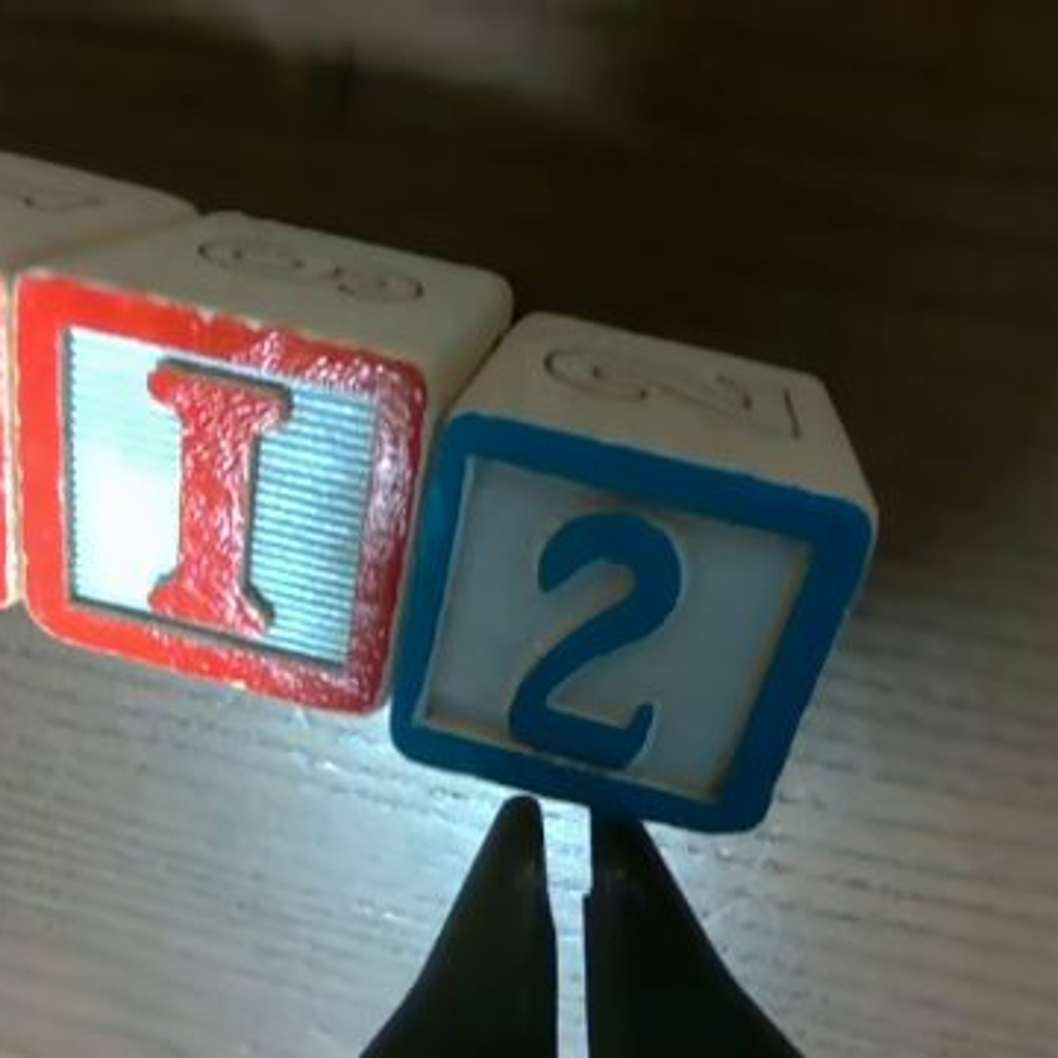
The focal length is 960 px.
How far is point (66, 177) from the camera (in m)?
0.086
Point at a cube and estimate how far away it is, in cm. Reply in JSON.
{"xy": [648, 504], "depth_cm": 6.4}
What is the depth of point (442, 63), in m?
0.082
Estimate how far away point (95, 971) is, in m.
0.139
